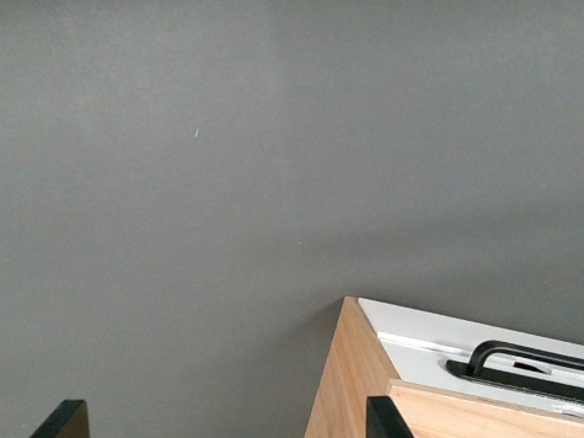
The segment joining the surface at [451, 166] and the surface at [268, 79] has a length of 22.6cm.
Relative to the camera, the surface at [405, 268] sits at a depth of 56.8cm.
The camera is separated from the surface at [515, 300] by 58.4cm.
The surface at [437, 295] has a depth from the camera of 57.6cm.
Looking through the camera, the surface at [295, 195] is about 54.5cm away.
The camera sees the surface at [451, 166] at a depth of 55.1cm.
